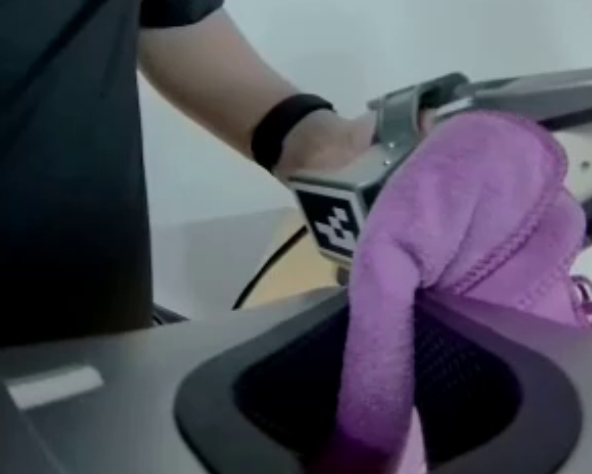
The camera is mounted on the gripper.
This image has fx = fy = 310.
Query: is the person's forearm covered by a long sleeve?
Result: no, it's bare
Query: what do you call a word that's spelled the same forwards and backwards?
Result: it's called a palindrome.
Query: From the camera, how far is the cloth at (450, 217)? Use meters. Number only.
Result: 0.096
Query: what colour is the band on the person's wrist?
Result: black
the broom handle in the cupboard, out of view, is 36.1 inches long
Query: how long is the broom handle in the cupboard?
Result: 36.1 inches
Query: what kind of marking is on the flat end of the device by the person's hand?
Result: a black and white square marker
